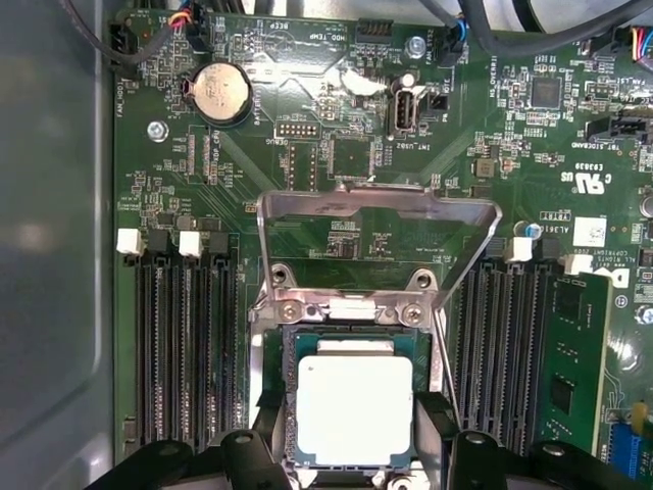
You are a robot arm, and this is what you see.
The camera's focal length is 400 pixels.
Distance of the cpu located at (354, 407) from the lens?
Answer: I'd say 149 millimeters.
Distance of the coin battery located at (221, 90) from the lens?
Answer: I'd say 145 millimeters.
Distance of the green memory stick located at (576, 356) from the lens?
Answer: I'd say 141 millimeters.
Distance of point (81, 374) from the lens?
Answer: I'd say 139 millimeters.
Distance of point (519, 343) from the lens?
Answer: I'd say 160 millimeters.
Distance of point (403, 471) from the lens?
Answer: I'd say 161 millimeters.
